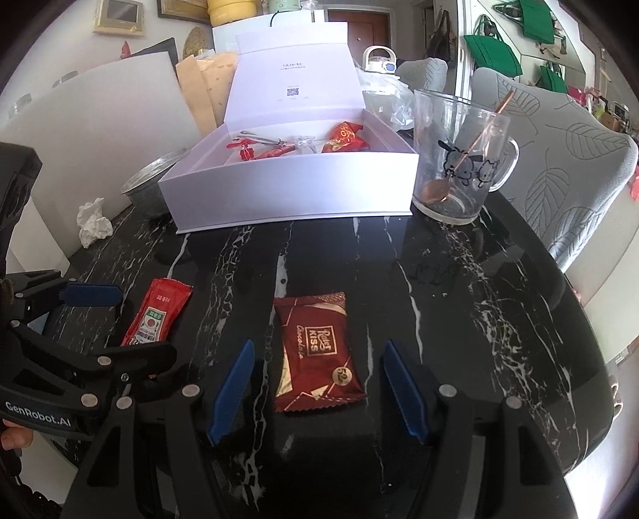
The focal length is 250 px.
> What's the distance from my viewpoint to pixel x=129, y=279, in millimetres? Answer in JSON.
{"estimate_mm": 175}
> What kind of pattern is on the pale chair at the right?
Leaf outlines
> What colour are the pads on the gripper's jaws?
The pads are blue.
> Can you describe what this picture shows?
A gripper's two jaws point toward wrapped snacks on a dark table, with an open box and a clear glass mug behind them.
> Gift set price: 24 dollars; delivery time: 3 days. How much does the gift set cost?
24 dollars
